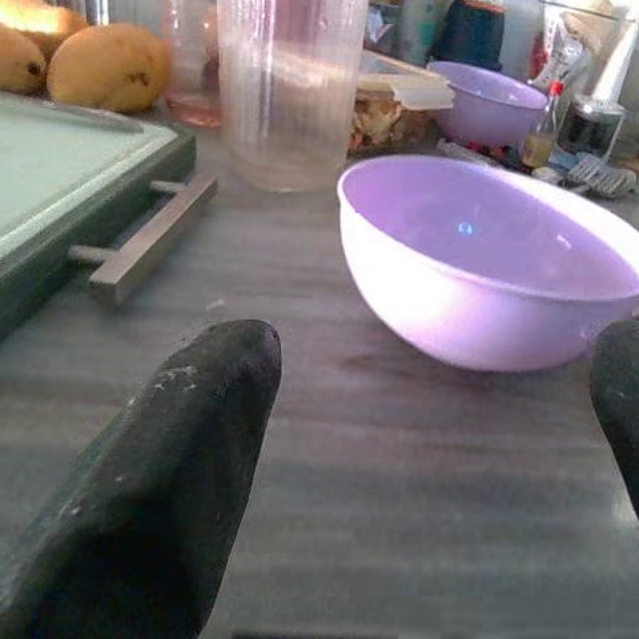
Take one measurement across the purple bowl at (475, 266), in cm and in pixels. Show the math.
Physical size ≈ 11.2 cm
Edges: (339, 221), (625, 316)
Size in the image = √((625 − 339)² + (316 − 221)²) = 301 px
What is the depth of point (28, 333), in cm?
20.2
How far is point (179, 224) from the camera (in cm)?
27.7
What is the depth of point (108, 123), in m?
0.350
